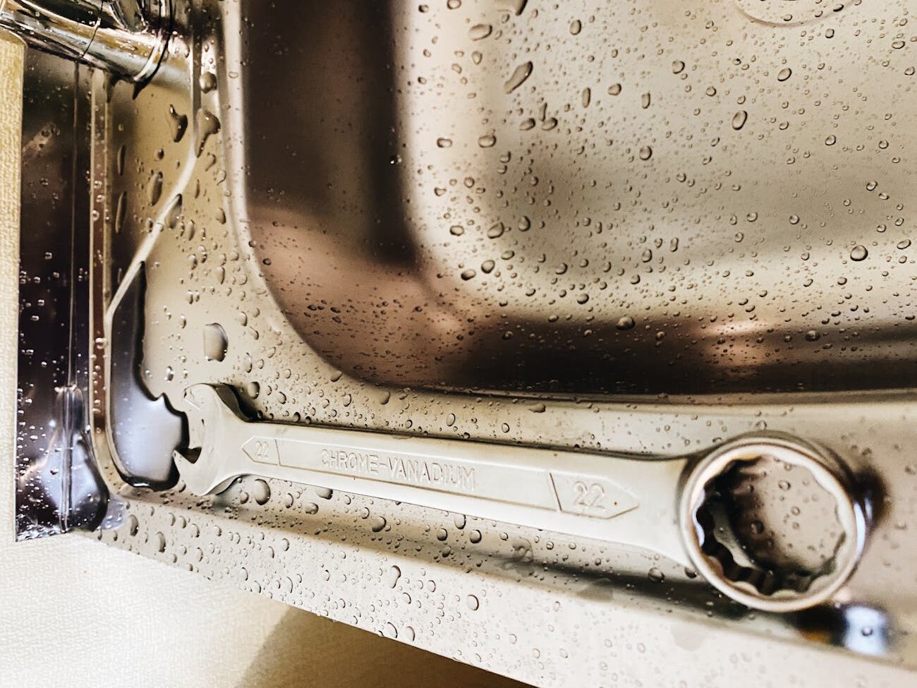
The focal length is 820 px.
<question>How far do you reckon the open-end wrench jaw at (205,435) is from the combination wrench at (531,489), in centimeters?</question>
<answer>Around 16 centimeters</answer>
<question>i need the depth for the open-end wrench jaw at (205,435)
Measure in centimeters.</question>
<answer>Around 36 centimeters</answer>
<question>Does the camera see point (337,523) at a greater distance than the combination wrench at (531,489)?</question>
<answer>Yes</answer>
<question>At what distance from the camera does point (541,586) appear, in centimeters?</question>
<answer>Around 28 centimeters</answer>
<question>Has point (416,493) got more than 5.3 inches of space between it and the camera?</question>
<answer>Yes</answer>
